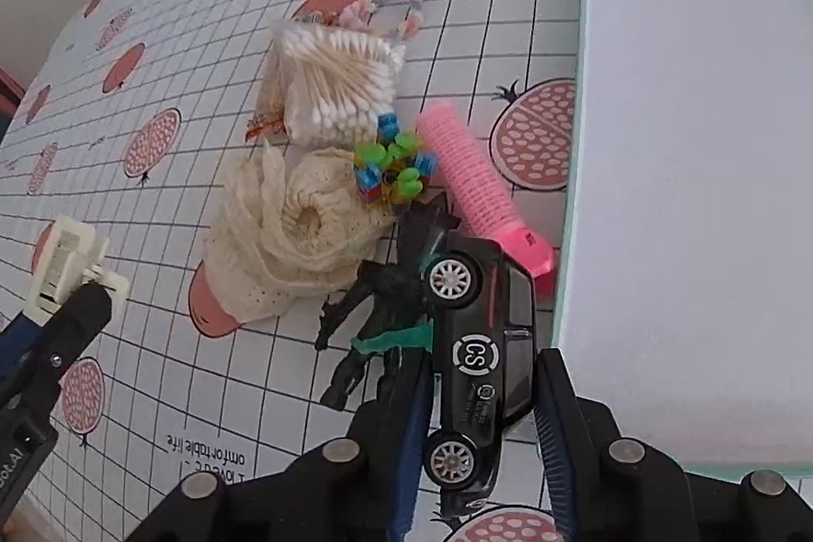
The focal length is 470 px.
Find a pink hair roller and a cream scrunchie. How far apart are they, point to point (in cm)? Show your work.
Pink hair roller: pixel (483, 199), depth ≈ 20.5 cm
Cream scrunchie: pixel (282, 241), depth ≈ 19.6 cm
Offset across the image ≈ 9.0 cm
Depth offset = 20.5 - 19.6 = 0.9 cm
Total distance = √(offset across the image² + depth offset²) = √(9.0² + 0.9²) = 9.0 cm
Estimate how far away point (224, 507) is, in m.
0.062
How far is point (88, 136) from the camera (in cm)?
37.2
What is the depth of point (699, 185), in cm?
20.9
